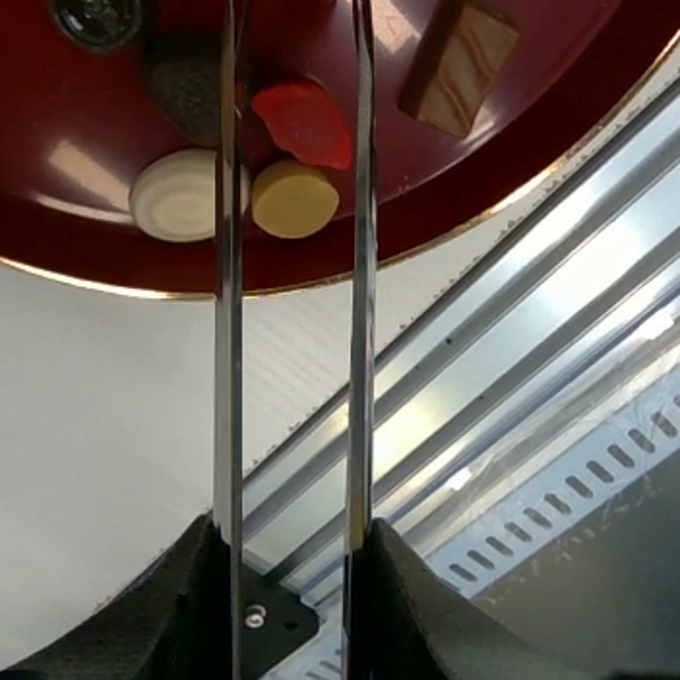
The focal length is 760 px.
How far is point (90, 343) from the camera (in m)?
0.275
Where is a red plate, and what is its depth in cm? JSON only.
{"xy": [55, 121], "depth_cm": 22.5}
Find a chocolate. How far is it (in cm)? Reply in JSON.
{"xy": [471, 37], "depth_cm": 20.8}
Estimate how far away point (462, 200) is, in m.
0.235
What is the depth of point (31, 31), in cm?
21.1
